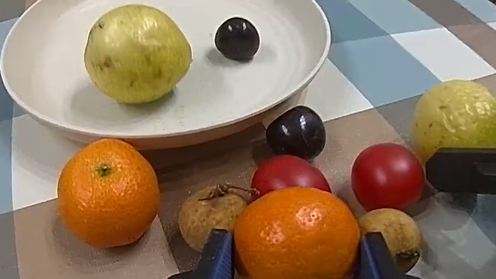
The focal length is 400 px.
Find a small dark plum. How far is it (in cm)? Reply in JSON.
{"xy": [236, 37], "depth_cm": 22.0}
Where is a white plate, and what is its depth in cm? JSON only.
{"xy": [222, 95], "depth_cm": 21.0}
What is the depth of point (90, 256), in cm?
13.8
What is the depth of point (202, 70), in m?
0.224
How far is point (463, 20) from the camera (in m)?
0.338
